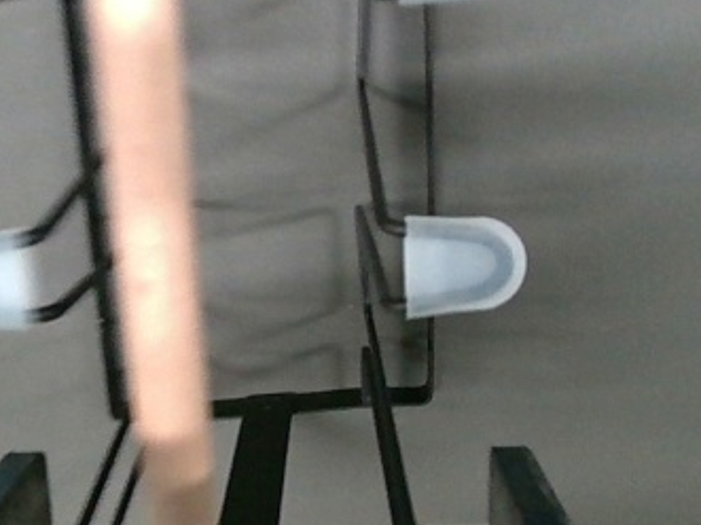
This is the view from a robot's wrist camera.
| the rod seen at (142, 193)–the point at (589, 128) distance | 230 mm. |
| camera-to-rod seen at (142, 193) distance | 123 mm. |
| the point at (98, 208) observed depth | 320 mm. |
